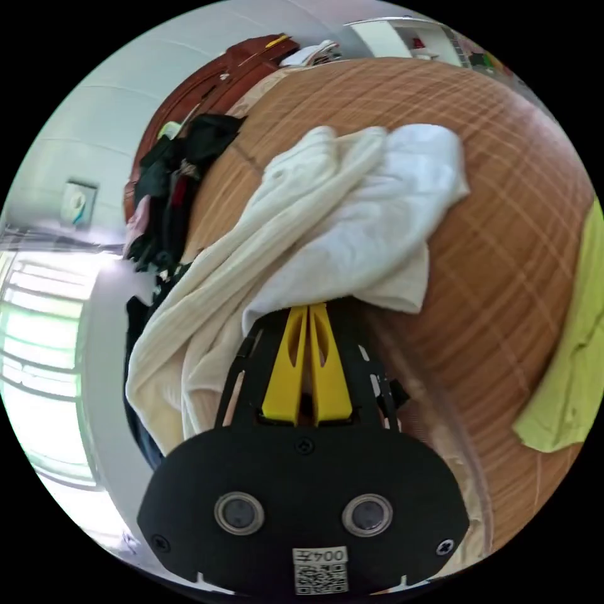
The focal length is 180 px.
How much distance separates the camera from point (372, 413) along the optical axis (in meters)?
0.059

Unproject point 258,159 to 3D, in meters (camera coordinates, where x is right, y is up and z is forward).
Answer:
(-0.136, 0.432, 0.402)

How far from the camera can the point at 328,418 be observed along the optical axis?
0.060 m

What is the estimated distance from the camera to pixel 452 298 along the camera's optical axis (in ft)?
0.477

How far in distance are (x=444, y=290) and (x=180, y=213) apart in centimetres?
109.1

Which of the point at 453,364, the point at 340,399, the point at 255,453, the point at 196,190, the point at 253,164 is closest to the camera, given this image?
the point at 255,453

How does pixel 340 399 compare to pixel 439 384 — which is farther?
pixel 439 384

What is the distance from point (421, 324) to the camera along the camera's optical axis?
16.4cm

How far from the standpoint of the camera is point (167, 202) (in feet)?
2.275

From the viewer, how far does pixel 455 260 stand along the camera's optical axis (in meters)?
0.144

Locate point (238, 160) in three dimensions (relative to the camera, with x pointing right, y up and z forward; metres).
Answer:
(-0.245, 0.541, 0.494)

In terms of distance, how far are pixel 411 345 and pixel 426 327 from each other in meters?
0.025

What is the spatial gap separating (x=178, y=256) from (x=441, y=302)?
0.925m

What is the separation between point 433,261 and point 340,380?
17.2 cm

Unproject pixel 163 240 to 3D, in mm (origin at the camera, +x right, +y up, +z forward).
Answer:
(-678, 326, 659)

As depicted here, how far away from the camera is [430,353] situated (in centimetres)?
15.4

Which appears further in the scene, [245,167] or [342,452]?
[245,167]

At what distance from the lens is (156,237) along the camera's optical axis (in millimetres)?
639

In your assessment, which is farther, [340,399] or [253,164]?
[253,164]

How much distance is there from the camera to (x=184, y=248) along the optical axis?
67.9 cm

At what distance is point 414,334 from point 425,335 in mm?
11

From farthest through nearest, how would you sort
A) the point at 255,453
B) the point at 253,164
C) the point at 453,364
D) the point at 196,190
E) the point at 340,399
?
the point at 196,190 > the point at 253,164 > the point at 453,364 > the point at 340,399 > the point at 255,453

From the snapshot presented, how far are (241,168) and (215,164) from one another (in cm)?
47.9
